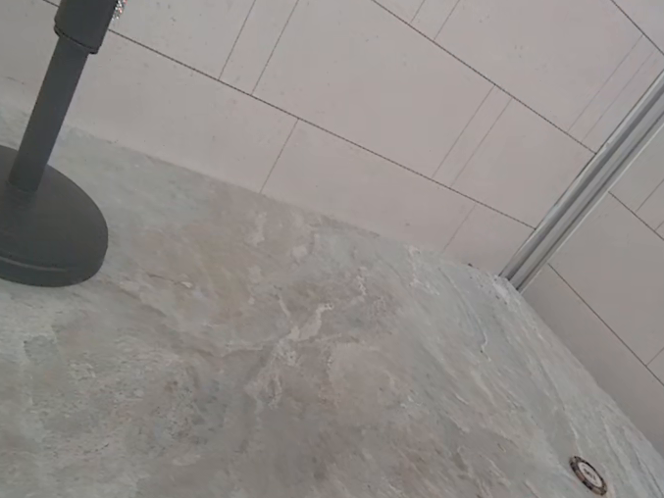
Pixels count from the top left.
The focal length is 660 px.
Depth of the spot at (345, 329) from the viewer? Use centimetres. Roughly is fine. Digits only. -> 49
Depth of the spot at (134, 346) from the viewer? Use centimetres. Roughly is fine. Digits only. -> 35
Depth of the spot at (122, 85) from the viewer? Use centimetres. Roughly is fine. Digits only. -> 53
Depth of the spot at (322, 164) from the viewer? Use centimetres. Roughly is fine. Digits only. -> 66
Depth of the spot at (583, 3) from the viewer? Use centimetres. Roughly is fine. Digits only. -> 69
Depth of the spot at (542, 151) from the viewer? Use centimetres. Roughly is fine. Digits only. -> 80
